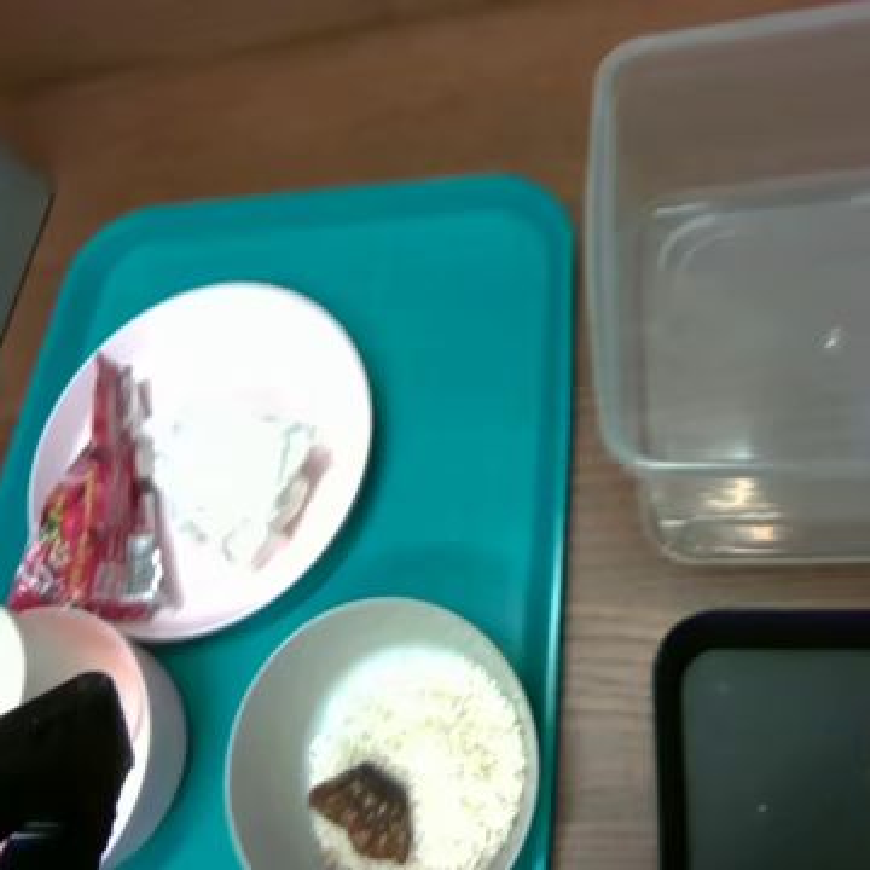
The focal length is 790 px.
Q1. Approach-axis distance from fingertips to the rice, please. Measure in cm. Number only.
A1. 17.0

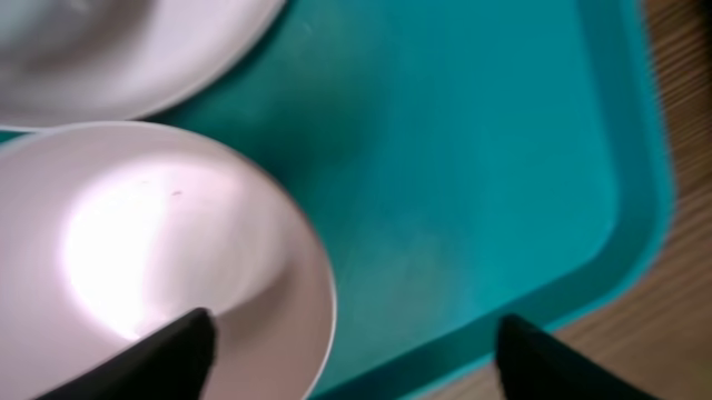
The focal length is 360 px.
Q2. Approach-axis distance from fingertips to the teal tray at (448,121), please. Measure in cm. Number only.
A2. 8.8

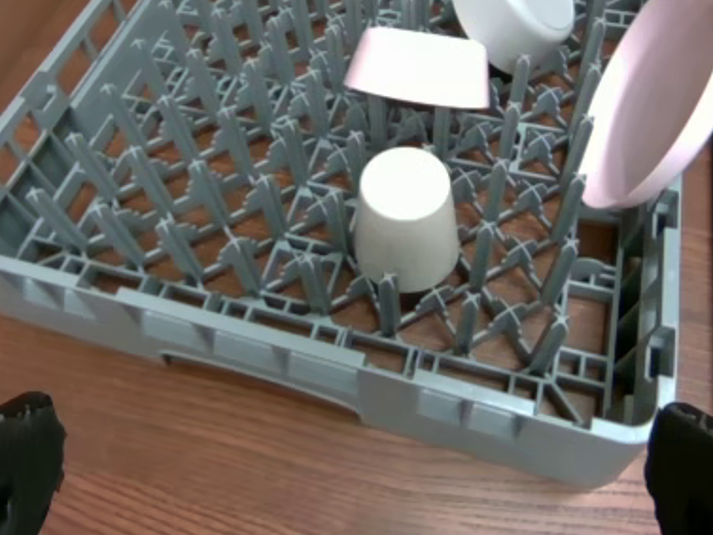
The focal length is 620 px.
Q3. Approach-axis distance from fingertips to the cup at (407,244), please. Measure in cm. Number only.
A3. 27.5

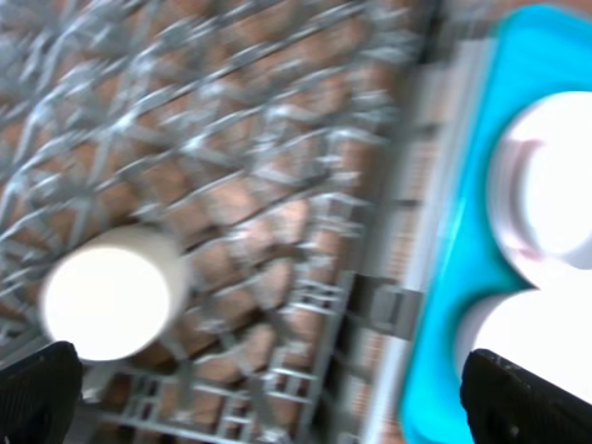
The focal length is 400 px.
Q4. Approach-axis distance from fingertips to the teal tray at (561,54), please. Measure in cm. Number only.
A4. 33.2

